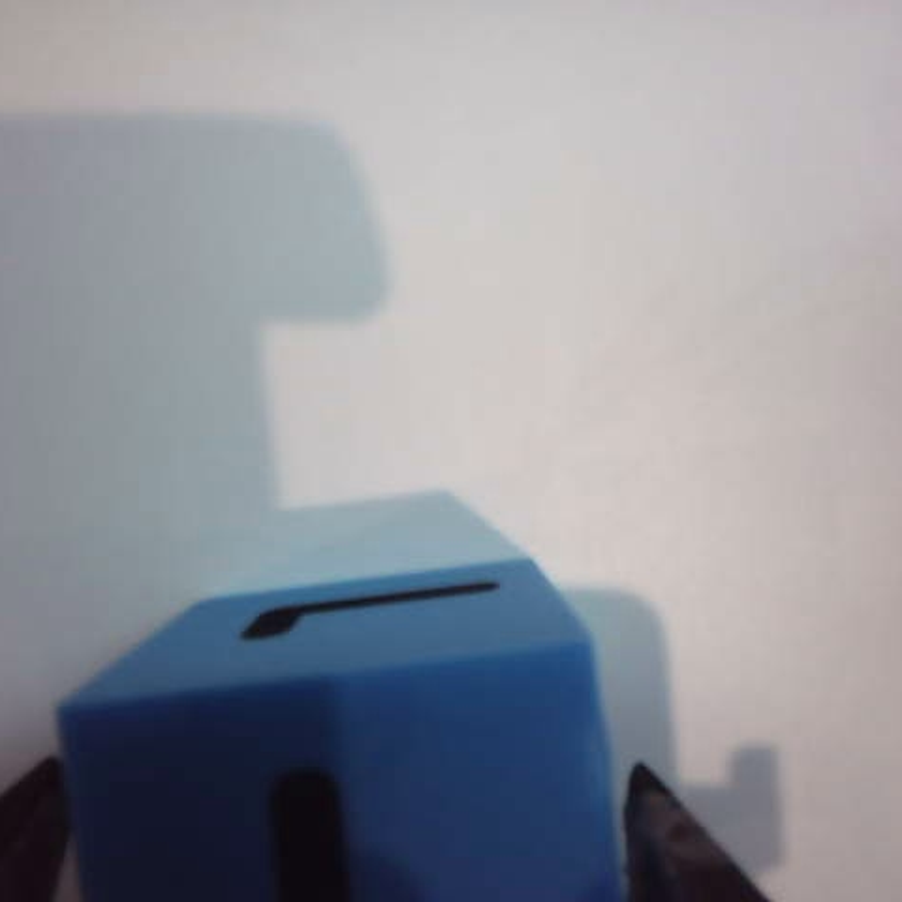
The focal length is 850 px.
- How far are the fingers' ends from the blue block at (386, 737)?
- around 0.02m
